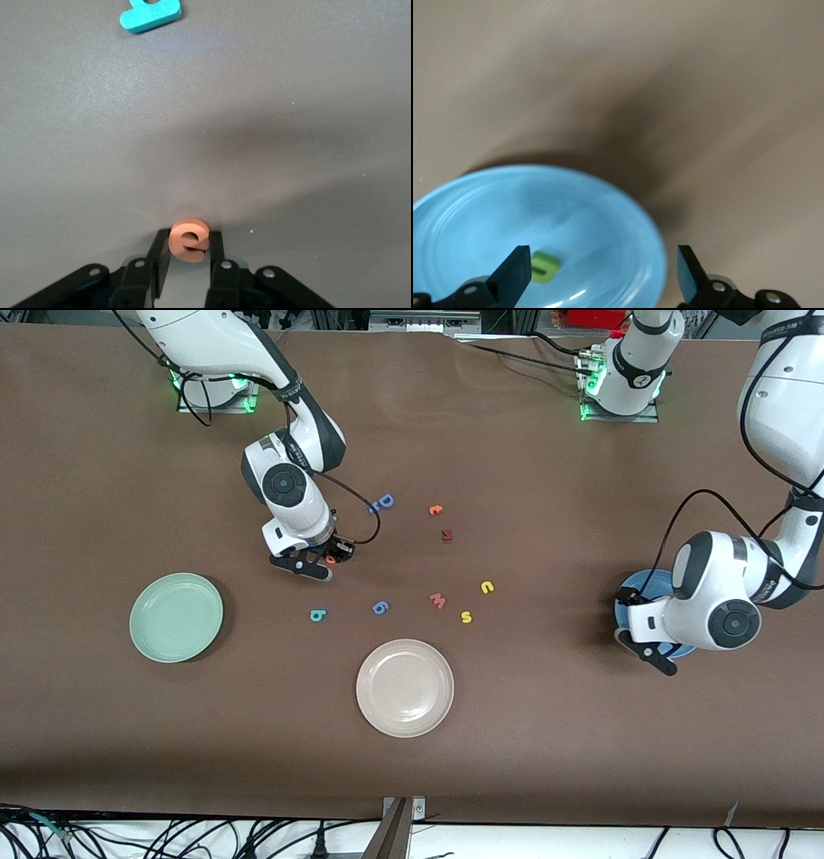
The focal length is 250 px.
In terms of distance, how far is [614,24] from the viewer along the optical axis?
0.148 m

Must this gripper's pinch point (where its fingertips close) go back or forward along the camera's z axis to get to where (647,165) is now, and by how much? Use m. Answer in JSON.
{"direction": "forward", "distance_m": 0.021}

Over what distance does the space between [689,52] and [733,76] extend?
3.7 cm

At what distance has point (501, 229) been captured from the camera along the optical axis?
0.597 feet

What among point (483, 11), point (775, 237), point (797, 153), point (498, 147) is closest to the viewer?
point (483, 11)

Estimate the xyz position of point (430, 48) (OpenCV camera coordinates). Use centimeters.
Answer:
(-10.8, -6.1, 14.0)

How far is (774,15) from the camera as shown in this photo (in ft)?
0.522

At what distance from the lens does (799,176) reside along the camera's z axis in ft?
0.686

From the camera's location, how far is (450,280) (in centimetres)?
19.1

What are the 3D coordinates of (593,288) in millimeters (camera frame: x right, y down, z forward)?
(-23, 114, 212)

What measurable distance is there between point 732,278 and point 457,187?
25.1 centimetres

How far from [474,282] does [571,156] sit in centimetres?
9.2

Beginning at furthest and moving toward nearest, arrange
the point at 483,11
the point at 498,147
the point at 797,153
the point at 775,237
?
the point at 775,237
the point at 797,153
the point at 498,147
the point at 483,11

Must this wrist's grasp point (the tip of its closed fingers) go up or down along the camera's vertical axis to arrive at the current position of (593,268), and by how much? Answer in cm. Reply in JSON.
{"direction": "down", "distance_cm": 2.9}

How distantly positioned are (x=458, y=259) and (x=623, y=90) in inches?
6.85

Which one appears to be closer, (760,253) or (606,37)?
(606,37)

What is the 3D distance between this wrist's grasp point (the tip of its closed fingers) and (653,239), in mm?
41

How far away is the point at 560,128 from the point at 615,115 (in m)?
0.038

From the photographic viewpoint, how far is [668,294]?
0.239m

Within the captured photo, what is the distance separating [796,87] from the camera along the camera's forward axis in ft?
0.588

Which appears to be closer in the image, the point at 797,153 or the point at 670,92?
the point at 670,92

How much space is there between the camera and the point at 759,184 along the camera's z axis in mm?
206

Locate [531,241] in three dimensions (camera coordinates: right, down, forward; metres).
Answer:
(-0.068, 0.065, 0.189)

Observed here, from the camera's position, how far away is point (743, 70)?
0.169 meters

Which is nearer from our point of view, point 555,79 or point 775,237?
point 555,79

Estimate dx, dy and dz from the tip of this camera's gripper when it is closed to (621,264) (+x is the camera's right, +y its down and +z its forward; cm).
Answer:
(1.2, 2.7, 4.1)

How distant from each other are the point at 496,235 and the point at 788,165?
0.238 metres
